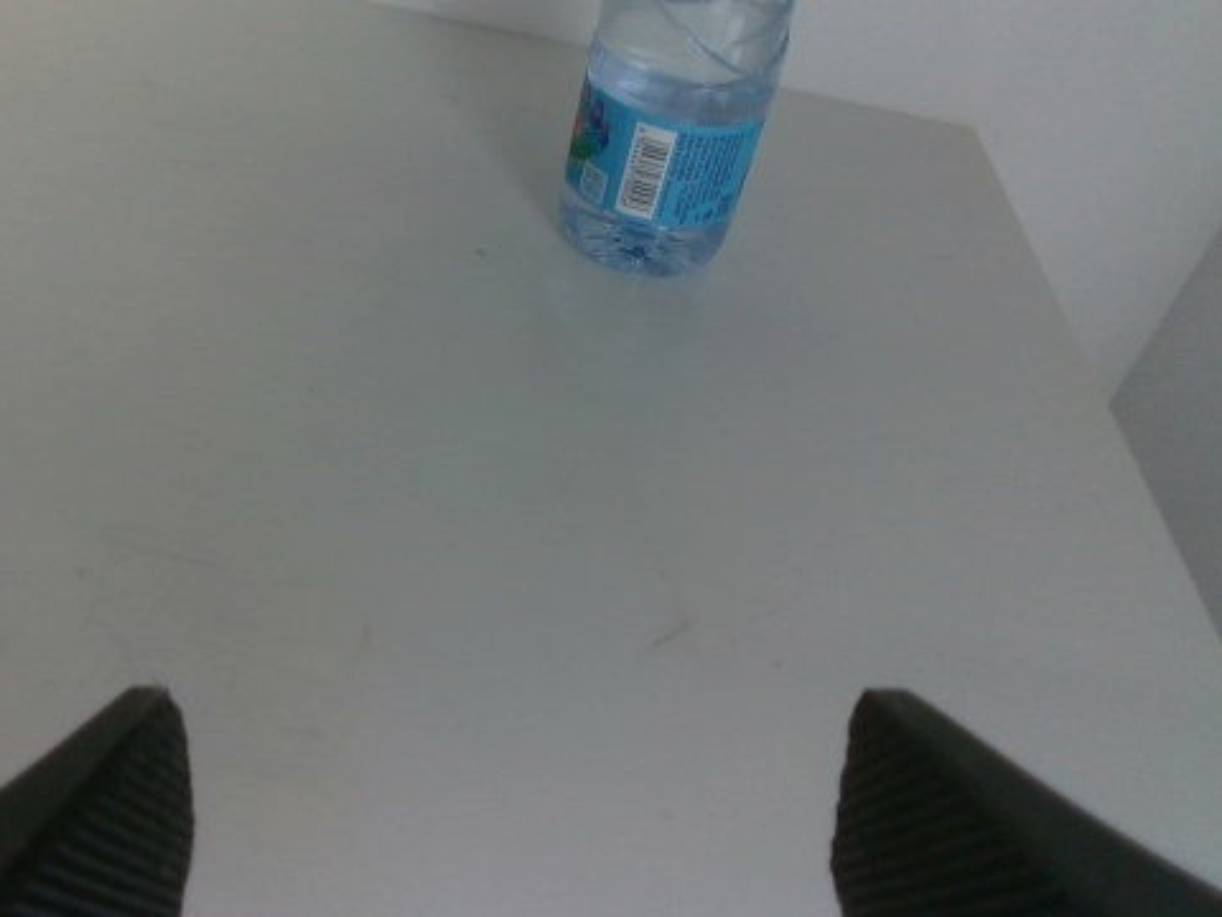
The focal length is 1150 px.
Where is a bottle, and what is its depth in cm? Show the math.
Location: (683, 64)
Endpoints: (577, 108), (754, 146)
Span in pixels = √((754 − 577)² + (146 − 108)²) = 181 px
True span ≈ 6.2 cm
Depth = focal length × true span / span in pixels = 1150 × 6.2 / 181 = 39.4 cm
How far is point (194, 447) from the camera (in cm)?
32.2
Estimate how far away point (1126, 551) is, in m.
0.36
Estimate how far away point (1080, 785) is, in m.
0.28
